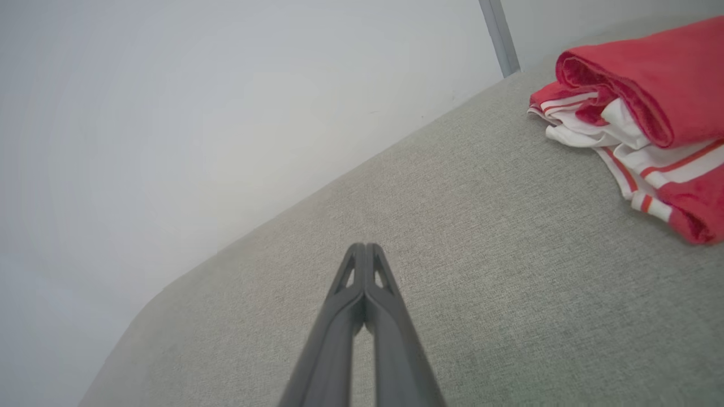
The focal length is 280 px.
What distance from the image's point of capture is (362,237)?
10.76 inches

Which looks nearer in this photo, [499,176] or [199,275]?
[499,176]

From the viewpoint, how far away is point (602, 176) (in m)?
0.18

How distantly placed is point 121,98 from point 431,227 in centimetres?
55.5

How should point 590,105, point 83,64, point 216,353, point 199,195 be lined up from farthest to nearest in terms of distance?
point 199,195 → point 83,64 → point 216,353 → point 590,105

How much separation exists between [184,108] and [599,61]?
585 mm

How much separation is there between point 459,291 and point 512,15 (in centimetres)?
58.4

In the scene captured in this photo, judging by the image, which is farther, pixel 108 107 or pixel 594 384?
pixel 108 107

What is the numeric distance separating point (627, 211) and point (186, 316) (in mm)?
482

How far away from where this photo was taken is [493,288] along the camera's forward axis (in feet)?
0.56

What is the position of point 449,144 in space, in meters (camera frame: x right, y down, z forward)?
(0.097, -0.065, 0.308)

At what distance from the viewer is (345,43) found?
497 millimetres

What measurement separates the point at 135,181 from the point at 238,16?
369mm

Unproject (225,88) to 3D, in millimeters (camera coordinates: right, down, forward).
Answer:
(-248, -212, 509)

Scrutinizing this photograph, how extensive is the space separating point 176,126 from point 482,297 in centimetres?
57.8

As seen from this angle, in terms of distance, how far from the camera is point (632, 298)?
12.9cm

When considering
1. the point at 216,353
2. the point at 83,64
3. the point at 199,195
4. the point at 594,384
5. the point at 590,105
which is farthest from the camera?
the point at 199,195

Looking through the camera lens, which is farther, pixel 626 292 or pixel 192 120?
pixel 192 120

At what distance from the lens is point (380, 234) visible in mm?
260

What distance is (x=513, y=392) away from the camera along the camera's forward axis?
0.13 m

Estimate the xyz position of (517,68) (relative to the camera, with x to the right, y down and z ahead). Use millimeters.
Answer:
(309, -270, 550)

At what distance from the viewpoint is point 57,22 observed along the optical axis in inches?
14.59

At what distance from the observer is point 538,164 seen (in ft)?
0.71
